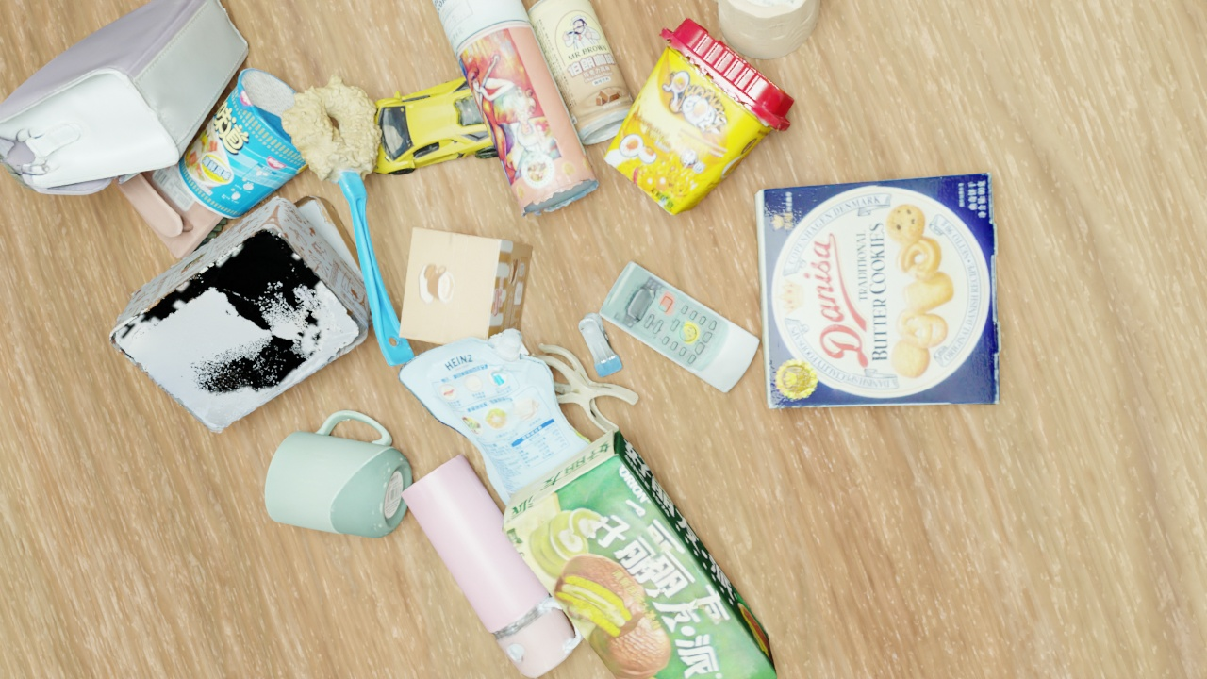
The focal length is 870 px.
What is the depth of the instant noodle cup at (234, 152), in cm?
77.7
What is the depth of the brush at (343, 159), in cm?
74.1
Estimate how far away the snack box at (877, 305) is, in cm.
70.1
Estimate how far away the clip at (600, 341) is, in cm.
76.2
